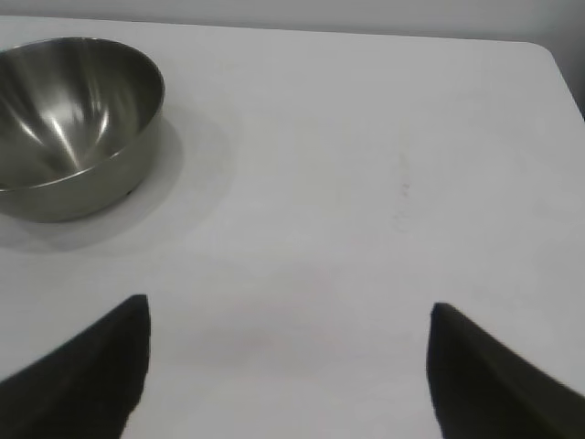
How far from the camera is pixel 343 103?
0.548m

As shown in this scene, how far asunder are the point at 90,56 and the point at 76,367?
1.548 feet

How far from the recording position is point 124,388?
0.103 metres

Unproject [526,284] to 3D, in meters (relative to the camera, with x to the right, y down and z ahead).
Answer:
(0.188, 0.061, 0.385)

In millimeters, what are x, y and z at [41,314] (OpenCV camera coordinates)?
(-197, 81, 367)

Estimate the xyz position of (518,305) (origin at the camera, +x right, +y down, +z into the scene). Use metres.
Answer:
(0.176, 0.076, 0.372)

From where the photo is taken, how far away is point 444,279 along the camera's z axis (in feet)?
1.274

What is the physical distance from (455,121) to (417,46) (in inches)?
6.30

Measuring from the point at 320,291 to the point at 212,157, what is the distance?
19.2 centimetres

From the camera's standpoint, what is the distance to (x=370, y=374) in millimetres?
336

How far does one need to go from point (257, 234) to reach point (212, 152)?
12.2cm

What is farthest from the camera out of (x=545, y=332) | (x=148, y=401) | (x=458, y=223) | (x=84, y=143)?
(x=84, y=143)

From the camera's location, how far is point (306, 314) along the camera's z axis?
1.203ft

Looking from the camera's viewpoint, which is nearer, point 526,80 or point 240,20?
point 526,80

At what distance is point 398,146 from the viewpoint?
0.497m

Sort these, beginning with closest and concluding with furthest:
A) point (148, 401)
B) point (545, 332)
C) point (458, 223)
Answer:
point (148, 401)
point (545, 332)
point (458, 223)

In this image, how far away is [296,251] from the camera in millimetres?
406

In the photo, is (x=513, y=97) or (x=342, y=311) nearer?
(x=342, y=311)

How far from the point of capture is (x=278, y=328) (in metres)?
0.359

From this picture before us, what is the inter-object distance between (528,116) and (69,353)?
1.811 ft

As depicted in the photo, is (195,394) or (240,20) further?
(240,20)

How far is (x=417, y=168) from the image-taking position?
47.4 cm

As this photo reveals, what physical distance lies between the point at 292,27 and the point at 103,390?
0.679m
